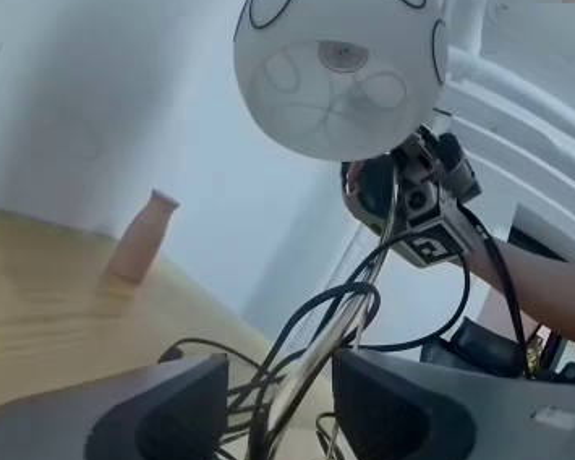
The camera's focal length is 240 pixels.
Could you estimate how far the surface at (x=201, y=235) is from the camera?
Roughly 63.6 cm.

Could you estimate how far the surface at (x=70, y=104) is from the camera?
Roughly 21.8 cm.

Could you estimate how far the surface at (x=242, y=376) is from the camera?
Roughly 26.9 cm.

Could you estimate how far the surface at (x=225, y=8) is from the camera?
Roughly 34.1 cm.

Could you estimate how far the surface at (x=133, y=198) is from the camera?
Roughly 38.7 cm.

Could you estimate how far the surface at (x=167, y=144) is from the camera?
Roughly 39.9 cm.

